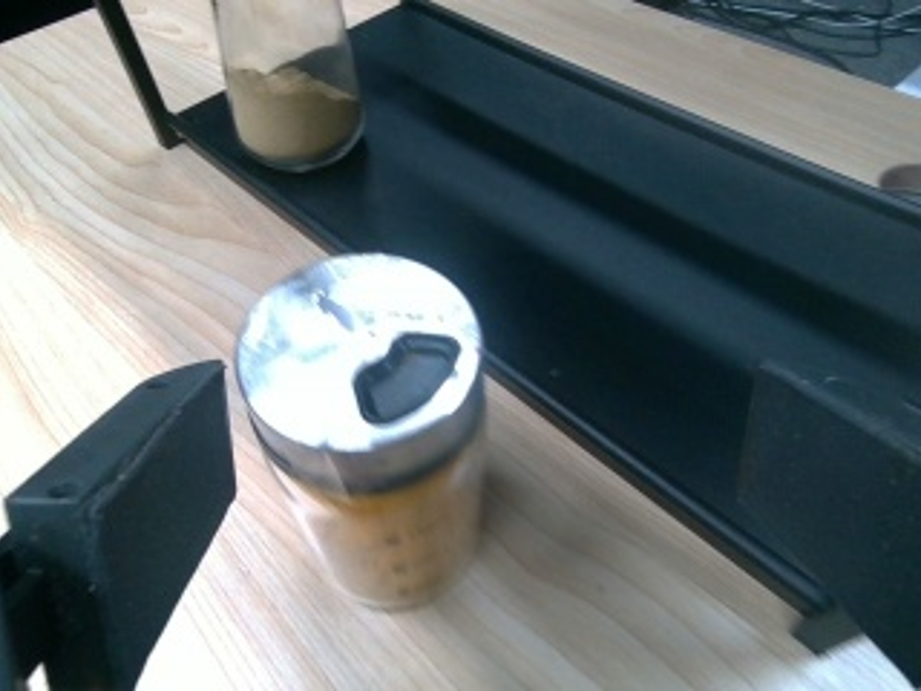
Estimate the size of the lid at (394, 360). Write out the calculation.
True size: about 5.1 cm
Opposite edges: (251, 408), (478, 333)
Size in the image = sqrt((478 - 251)^2 + (408 - 333)^2) = 239 px
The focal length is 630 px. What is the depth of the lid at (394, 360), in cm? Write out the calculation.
Depth = focal length * true size / size in the image = 630 * 5.1 / 239 = 13.4 cm
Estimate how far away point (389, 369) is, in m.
0.13
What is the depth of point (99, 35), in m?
0.46
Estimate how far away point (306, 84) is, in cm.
28.6
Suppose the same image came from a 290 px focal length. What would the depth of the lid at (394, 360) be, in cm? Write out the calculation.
Depth = focal length * true size / size in the image = 290 * 5.1 / 239 = 6.2 cm
